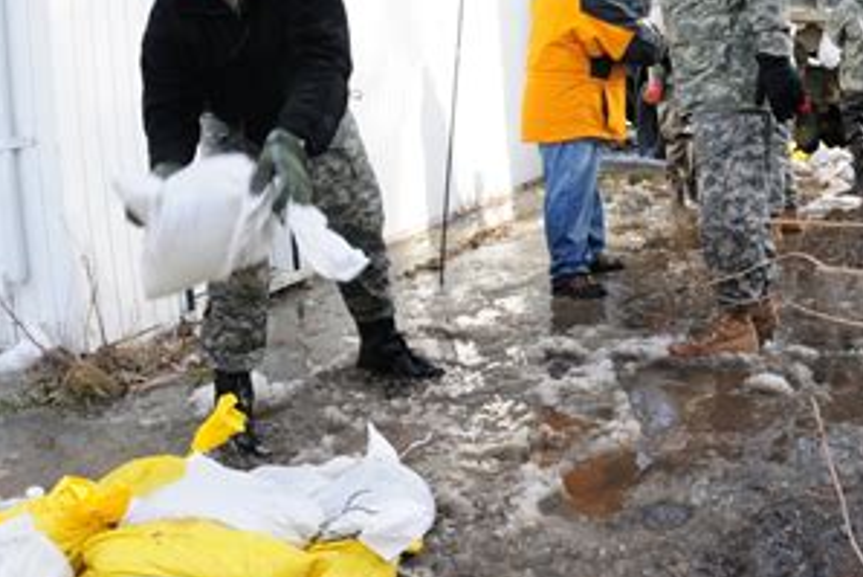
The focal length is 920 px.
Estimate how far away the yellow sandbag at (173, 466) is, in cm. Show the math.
Edges: (106, 484), (236, 398)
Actual size ≈ 37.3 cm
Apparent size = sqrt((236 - 106)^2 + (484 - 398)^2) = 156 px
Depth = focal length * actual size / apparent size = 920 * 37.3 / 156 = 220.0 cm
